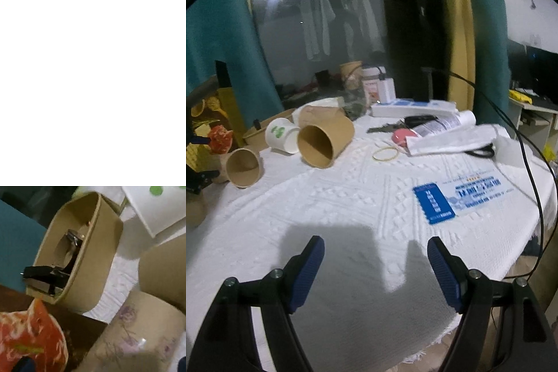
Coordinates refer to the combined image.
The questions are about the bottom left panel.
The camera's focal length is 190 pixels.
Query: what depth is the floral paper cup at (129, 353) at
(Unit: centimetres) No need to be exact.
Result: 12
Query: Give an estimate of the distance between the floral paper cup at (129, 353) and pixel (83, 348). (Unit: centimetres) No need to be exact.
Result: 8
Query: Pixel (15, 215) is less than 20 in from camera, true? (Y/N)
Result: Y
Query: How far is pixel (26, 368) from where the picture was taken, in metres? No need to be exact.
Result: 0.10
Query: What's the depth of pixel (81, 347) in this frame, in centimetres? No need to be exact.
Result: 19
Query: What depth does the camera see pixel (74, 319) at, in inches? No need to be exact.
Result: 8
